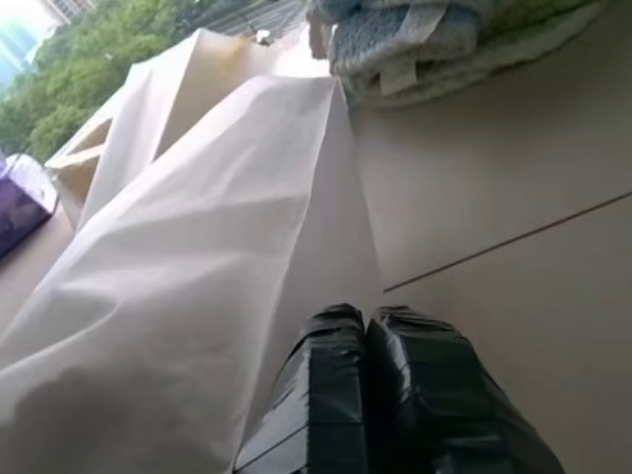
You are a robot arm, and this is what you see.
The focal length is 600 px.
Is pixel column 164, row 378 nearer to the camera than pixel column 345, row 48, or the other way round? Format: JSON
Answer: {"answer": "pixel column 164, row 378"}
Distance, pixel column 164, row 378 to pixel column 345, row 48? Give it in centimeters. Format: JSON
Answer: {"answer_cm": 23.3}
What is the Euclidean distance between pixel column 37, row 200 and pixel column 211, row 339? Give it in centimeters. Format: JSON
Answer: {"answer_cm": 56.8}
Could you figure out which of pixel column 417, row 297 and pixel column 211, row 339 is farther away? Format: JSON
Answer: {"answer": "pixel column 417, row 297"}
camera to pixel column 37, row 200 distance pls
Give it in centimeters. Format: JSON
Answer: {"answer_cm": 61.2}
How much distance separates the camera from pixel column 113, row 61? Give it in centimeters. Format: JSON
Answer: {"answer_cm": 94.3}
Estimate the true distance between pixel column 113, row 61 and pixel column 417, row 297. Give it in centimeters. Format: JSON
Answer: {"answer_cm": 87.3}
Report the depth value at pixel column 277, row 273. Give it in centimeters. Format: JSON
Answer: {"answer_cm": 12.6}
